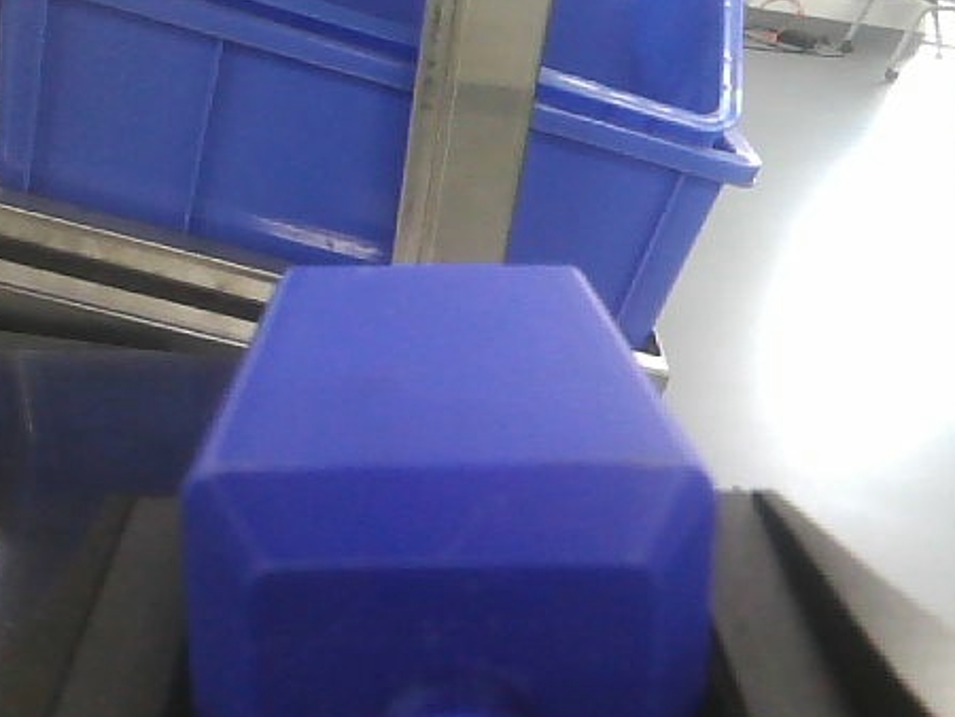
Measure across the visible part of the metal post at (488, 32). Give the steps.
Real span ≈ 6.1 cm
Endpoints: (425, 24), (543, 40)
Span in the image = sqrt((543 - 425)^2 + (40 - 24)^2) = 119 px
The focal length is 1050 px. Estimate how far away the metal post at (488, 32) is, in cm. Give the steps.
Depth = focal length * real span / span in the image = 1050 * 6.1 / 119 = 53.8 cm
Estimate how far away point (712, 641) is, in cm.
8.2
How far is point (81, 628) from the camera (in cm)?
8.5
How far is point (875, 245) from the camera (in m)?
3.05
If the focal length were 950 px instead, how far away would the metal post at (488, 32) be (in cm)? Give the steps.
Depth = focal length * real span / span in the image = 950 * 6.1 / 119 = 48.7 cm
